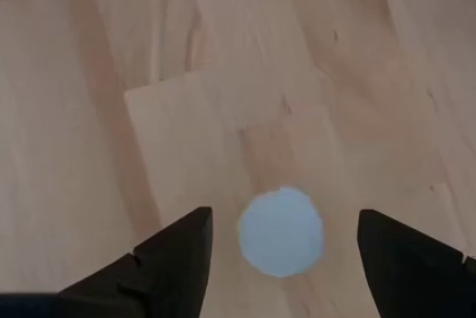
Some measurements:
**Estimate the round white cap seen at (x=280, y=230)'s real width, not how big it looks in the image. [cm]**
2.7 centimetres

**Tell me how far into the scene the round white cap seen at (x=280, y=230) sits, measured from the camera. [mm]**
116 millimetres

